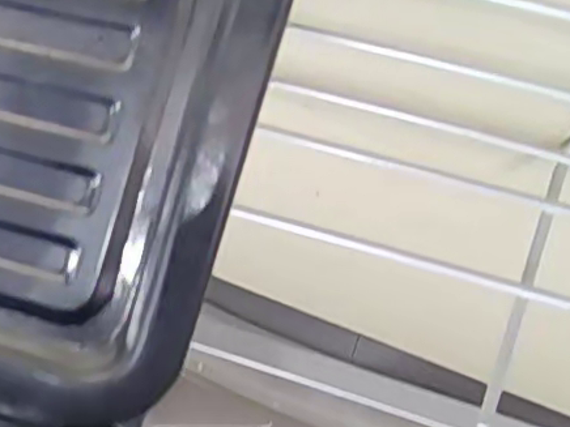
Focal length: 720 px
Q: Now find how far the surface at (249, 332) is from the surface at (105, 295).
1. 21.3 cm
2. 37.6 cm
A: 2.
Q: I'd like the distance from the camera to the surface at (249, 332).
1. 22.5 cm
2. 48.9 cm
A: 2.
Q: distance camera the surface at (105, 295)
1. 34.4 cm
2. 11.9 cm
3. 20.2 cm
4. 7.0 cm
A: 2.
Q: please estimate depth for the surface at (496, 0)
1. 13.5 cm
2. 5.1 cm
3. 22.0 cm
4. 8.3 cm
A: 3.
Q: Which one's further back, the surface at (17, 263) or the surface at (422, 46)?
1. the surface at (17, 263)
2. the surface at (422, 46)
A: 2.
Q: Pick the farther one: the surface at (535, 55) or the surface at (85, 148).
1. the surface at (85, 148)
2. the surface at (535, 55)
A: 2.
